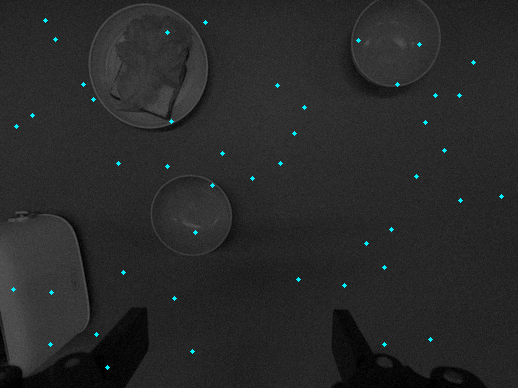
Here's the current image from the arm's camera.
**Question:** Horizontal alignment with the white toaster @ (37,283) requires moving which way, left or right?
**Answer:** left

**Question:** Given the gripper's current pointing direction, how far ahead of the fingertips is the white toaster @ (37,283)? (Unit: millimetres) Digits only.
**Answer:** 290

